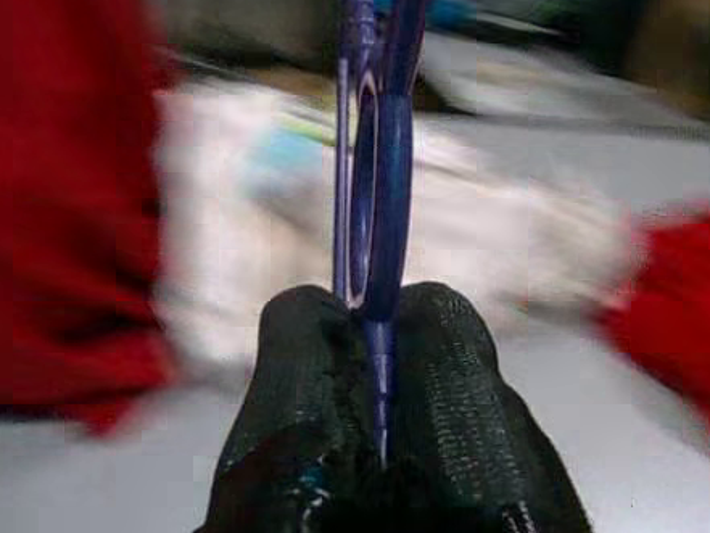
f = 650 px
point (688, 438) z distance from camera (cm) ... 35.4
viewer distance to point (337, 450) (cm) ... 6.1
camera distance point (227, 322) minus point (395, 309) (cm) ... 26.8
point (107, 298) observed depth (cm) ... 30.6
